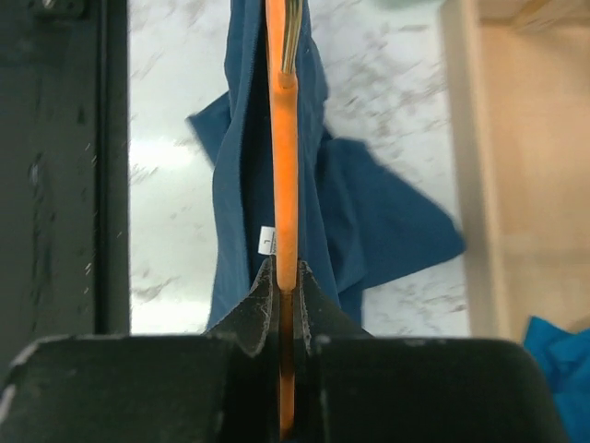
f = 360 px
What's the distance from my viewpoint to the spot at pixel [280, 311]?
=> 0.099 m
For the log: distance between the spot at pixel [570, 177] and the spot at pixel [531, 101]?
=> 0.112 m
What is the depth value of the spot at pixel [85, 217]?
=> 0.393 m
